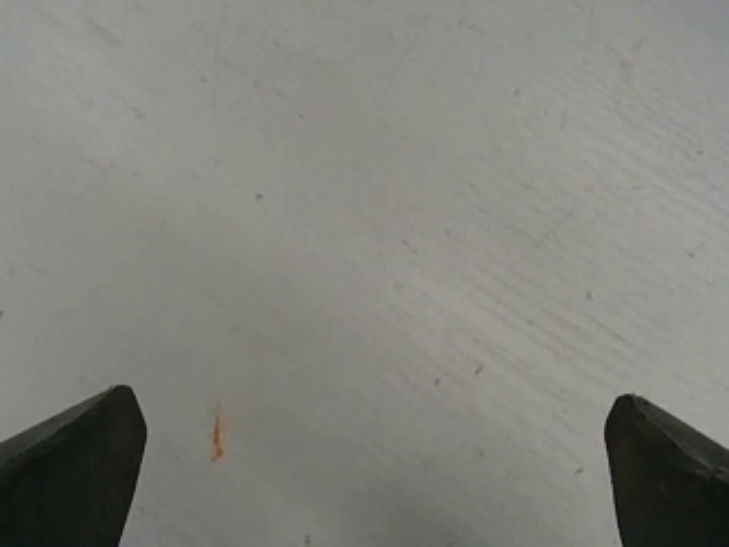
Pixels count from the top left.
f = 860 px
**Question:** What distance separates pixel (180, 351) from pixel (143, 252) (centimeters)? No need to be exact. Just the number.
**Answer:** 3

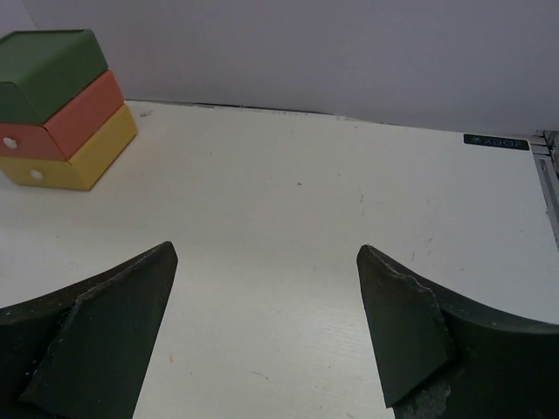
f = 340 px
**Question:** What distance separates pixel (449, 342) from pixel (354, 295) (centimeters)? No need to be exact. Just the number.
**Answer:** 39

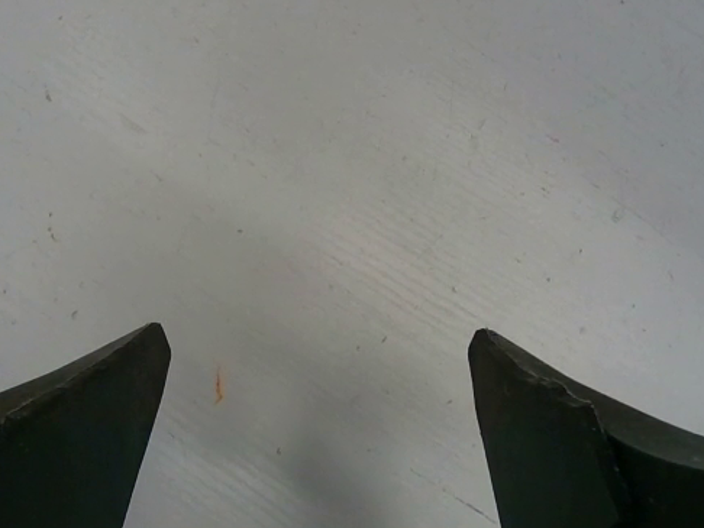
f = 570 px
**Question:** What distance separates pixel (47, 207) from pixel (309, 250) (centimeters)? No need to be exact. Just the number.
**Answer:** 11

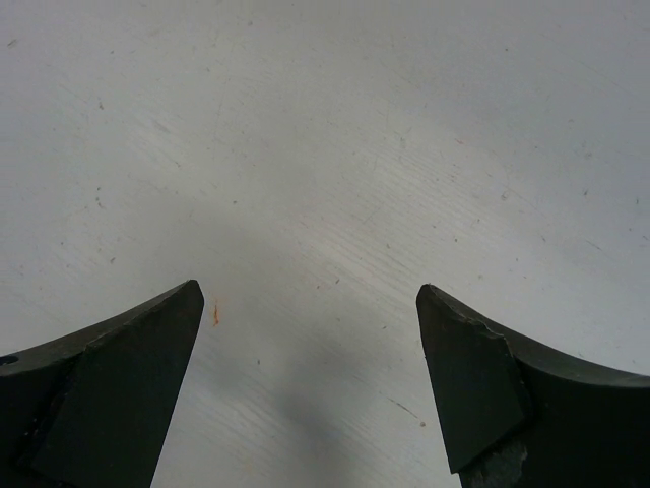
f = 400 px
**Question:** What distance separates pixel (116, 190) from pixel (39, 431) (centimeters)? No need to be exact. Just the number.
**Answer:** 18

